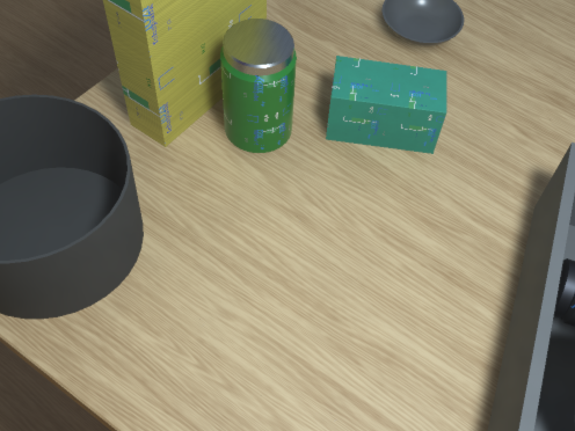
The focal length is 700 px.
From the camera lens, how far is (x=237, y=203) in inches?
32.09

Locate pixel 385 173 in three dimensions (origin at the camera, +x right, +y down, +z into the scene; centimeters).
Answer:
(11.9, -5.1, 84.9)

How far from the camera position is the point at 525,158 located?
87.2 cm

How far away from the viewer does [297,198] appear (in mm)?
822

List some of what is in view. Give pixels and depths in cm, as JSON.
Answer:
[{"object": "bowl", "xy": [422, 16], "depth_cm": 100.9}]

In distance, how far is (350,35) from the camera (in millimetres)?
985

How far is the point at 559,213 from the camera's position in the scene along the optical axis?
676mm

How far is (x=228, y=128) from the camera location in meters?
0.842

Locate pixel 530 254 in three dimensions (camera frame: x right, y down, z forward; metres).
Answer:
(0.267, 0.042, 0.754)

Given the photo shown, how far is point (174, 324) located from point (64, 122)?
9.66 inches

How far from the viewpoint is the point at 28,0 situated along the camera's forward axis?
2.093 m

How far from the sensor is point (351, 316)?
29.03 inches
